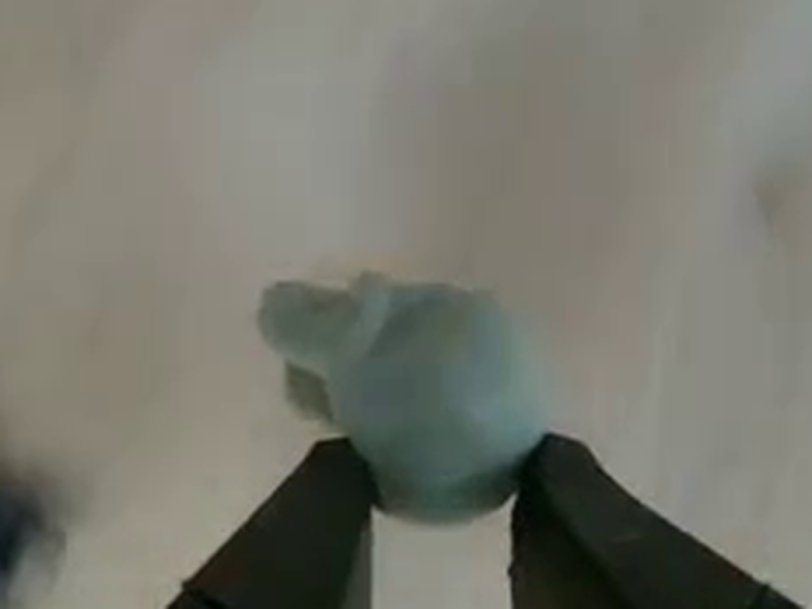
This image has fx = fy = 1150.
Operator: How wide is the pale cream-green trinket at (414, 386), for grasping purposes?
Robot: Approx. 2.0 centimeters.
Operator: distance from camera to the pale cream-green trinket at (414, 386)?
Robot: Approx. 10.4 centimeters.
